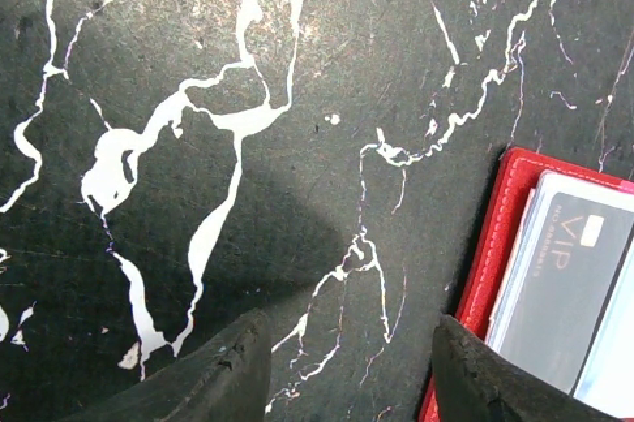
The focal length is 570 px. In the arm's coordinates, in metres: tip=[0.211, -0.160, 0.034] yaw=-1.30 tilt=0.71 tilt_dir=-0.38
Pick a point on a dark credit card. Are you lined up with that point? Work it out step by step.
Dark credit card: pixel (588, 229)
Where the gripper would land if it went straight down: (316, 297)
Offset right in the picture ≈ 0.099 m
Offset up in the picture ≈ 0.011 m
Picture right, in the arm's axes = (cos(yaw), sin(yaw)) = (cos(-1.30), sin(-1.30)) = (0.267, -0.964)
Picture up, in the arm's axes = (-sin(yaw), cos(yaw)) = (0.964, 0.267)
Move = offset right × picture right + offset up × picture up = 0.099 × (0.267, -0.964) + 0.011 × (0.964, 0.267) = (0.037, -0.092) m
Goal = tip + move = (0.211, -0.160) + (0.037, -0.092) = (0.248, -0.252) m
Length of the move = √(0.037² + (-0.092)²) = 0.099 m
Lined up (within 0.02 m)? 0.099 ≥ 0.02, so no
